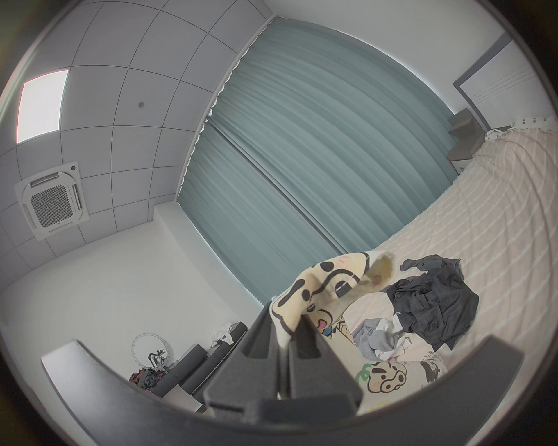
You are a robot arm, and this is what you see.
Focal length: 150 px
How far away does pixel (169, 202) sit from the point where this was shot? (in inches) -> 95.1 in
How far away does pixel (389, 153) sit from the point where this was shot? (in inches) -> 40.4 in
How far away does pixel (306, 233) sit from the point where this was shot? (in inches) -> 62.1 in
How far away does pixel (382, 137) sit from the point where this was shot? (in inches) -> 39.8 in
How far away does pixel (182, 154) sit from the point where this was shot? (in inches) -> 75.9 in
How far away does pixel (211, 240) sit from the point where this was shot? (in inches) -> 92.6 in
